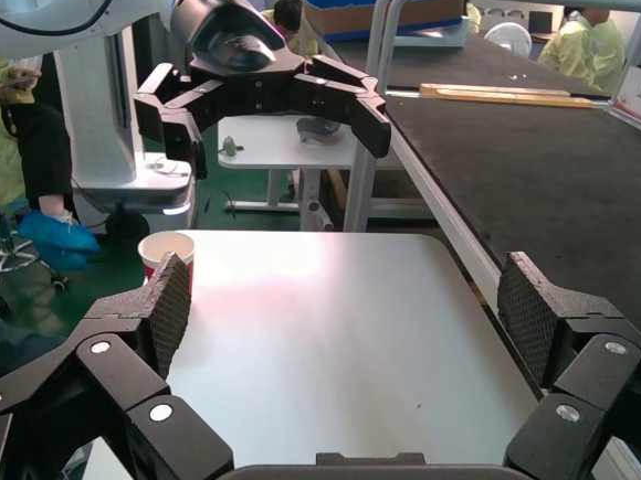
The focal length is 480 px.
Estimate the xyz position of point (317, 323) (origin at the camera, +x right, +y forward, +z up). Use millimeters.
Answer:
(-5, 751, -131)

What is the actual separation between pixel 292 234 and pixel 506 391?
0.477 m

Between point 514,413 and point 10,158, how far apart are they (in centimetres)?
165.3

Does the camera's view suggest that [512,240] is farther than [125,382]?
Yes

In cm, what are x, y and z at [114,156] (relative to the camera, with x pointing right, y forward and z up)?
(-88.0, 203.1, 35.8)

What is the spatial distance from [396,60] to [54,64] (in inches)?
53.63

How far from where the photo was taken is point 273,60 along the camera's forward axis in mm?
322

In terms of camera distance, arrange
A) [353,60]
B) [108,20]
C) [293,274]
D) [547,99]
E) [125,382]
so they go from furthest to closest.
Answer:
[353,60] → [547,99] → [293,274] → [108,20] → [125,382]

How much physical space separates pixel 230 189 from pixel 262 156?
1.270m

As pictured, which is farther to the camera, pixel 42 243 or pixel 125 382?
pixel 42 243

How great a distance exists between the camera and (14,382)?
8.9cm

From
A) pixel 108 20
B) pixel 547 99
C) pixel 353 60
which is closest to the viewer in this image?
pixel 108 20

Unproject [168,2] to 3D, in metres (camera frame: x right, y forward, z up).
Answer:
(-0.159, 0.495, 0.248)

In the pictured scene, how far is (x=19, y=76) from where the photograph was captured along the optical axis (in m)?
1.555

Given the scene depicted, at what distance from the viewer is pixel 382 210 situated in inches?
50.73

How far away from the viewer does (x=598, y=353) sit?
0.096 m

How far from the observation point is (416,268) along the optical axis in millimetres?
874

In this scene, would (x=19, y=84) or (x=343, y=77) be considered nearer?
(x=343, y=77)

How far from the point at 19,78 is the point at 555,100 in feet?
5.262

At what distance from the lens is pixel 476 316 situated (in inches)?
30.62

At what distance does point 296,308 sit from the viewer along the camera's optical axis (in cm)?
77.7

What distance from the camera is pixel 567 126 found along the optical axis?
96.3 centimetres

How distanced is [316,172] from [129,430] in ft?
4.921
